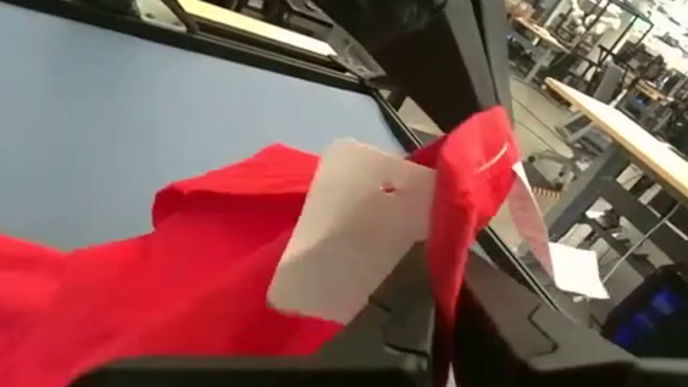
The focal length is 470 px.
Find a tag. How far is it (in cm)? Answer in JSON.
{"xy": [364, 219], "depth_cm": 11.1}
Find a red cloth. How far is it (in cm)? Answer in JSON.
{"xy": [43, 311], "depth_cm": 23.4}
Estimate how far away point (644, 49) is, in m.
4.710
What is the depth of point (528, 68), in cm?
508.2
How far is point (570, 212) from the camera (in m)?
2.458
